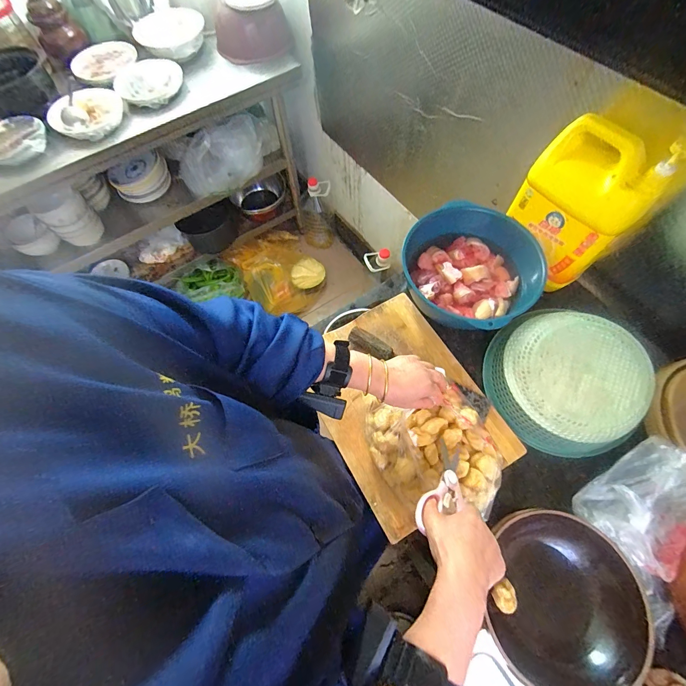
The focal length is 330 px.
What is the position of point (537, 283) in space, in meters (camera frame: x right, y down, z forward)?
(0.343, -0.105, 0.588)

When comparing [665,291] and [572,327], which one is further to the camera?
[665,291]

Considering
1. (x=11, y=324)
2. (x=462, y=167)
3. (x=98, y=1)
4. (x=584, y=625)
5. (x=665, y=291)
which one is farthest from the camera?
(x=98, y=1)

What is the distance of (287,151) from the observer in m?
1.458

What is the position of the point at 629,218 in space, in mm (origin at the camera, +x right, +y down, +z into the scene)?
(457, -199, 531)

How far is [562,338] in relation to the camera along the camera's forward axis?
545mm

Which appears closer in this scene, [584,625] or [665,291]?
[584,625]

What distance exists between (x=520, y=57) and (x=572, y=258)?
0.388 metres

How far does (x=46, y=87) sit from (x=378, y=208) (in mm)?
1146

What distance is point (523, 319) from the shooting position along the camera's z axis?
2.124ft

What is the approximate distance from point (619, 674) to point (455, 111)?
1054 millimetres

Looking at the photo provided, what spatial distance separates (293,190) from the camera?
1.638 metres

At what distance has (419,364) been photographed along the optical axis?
0.503 m

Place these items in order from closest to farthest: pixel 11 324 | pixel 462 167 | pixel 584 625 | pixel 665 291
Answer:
pixel 11 324
pixel 584 625
pixel 665 291
pixel 462 167

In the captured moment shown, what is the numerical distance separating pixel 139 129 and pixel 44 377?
112.8cm

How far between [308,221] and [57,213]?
3.376 ft

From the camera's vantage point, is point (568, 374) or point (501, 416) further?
point (501, 416)

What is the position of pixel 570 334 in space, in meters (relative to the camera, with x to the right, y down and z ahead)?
(0.372, -0.014, 0.545)

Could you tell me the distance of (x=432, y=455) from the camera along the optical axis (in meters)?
0.527

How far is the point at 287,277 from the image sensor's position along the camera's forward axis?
1.555 meters

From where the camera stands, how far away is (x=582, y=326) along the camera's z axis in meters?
0.549

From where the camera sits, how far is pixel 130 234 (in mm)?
1272

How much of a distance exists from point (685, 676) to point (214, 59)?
186.8cm
